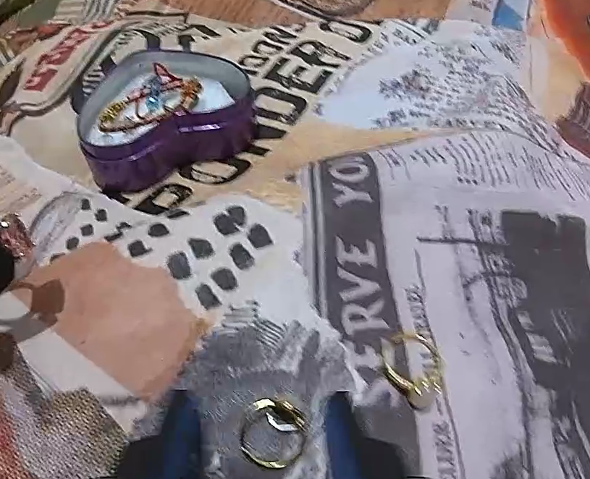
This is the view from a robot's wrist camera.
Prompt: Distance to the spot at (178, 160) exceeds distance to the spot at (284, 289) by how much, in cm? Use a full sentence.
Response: The difference in camera distance, the spot at (178, 160) minus the spot at (284, 289), is 8.9 centimeters.

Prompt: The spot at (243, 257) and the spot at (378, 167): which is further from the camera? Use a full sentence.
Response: Looking at the spot at (243, 257) and the spot at (378, 167), the one further back is the spot at (378, 167).

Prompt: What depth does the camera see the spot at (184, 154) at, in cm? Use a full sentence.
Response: The spot at (184, 154) sits 24.0 centimeters from the camera.

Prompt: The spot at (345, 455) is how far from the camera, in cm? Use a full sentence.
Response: The camera sees the spot at (345, 455) at a depth of 9.1 centimeters.

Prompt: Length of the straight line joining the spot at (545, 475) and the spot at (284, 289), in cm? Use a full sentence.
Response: The distance of the spot at (545, 475) from the spot at (284, 289) is about 10.9 centimeters.

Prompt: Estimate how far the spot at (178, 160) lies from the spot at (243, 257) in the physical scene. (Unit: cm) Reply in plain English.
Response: Straight-line distance, the spot at (243, 257) to the spot at (178, 160): 10.7 centimeters.

